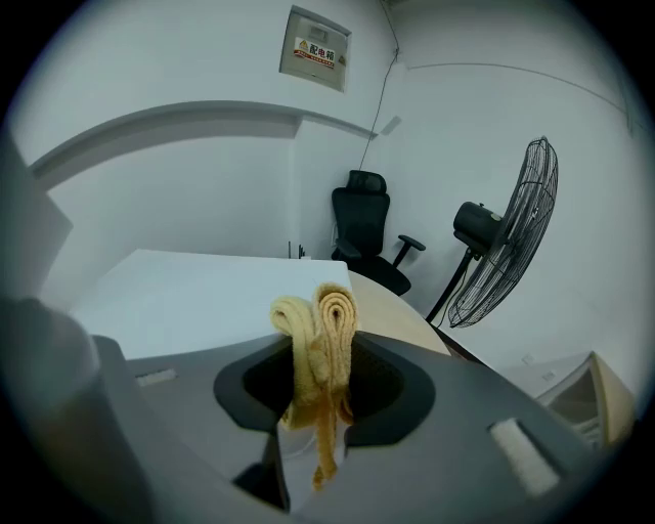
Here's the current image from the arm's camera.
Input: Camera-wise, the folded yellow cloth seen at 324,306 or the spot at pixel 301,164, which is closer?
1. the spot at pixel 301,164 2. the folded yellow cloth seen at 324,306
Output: 2. the folded yellow cloth seen at 324,306
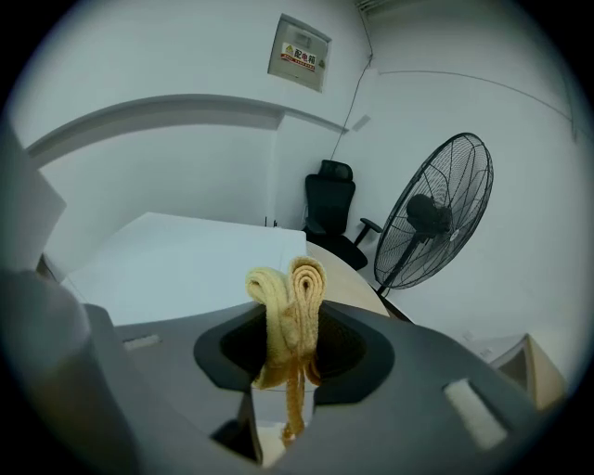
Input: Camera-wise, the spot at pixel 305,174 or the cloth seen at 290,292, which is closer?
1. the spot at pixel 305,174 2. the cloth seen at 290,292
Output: 2. the cloth seen at 290,292
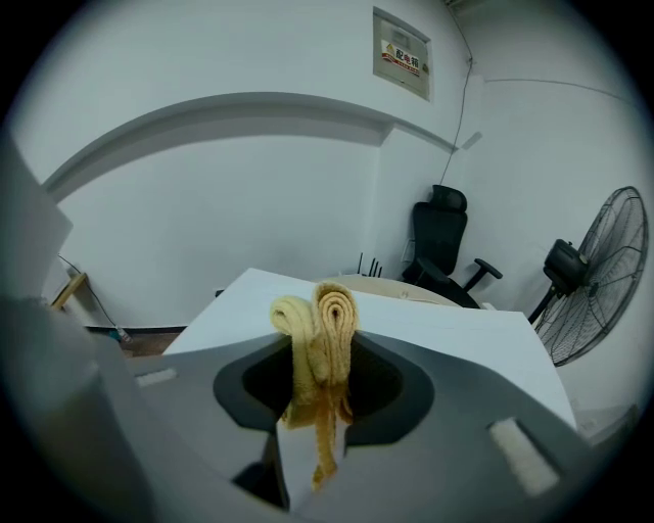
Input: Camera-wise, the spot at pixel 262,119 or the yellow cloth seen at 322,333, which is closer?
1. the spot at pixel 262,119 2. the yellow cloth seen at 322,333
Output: 2. the yellow cloth seen at 322,333
